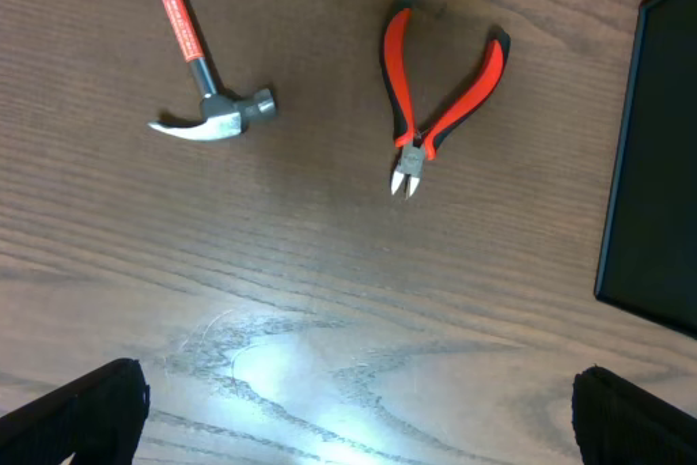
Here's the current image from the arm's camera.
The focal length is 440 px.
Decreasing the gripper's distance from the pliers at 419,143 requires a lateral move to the right.
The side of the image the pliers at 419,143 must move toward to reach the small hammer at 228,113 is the left.
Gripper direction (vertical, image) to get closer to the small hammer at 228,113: up.
